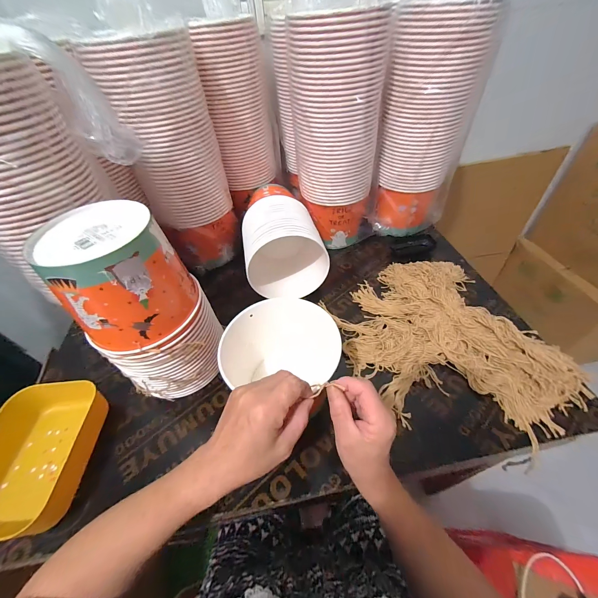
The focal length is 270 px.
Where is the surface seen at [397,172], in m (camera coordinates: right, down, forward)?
(0.222, -0.286, 0.606)

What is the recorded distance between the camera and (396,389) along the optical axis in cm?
43.5

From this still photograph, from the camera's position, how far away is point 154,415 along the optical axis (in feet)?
1.474

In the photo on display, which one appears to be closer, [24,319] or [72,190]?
[72,190]

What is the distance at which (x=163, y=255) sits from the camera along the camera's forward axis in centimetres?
33.2

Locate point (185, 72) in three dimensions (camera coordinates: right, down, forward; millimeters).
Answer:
(-187, -375, 443)

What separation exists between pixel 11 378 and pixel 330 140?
136.9 cm

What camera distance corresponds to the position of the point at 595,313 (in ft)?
3.389

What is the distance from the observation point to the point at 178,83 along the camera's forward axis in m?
0.445

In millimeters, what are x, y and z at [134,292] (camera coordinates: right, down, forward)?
(-189, -7, 309)

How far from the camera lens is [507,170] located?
1272mm

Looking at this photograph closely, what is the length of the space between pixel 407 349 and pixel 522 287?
47.58 inches

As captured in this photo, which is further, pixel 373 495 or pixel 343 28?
pixel 343 28

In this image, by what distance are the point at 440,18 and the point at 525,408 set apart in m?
0.617

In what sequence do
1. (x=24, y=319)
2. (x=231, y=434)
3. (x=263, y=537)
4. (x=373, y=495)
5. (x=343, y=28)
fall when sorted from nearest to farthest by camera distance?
(x=231, y=434) < (x=373, y=495) < (x=343, y=28) < (x=263, y=537) < (x=24, y=319)

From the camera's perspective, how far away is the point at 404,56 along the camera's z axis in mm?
486

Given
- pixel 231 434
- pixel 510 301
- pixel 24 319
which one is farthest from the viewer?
pixel 510 301

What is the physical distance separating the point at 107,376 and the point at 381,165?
731 mm

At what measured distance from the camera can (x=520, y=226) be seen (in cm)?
129.9

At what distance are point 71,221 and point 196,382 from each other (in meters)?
0.289

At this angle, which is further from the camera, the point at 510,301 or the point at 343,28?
the point at 510,301

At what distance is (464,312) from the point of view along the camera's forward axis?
1.578ft

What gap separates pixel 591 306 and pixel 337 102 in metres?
1.260
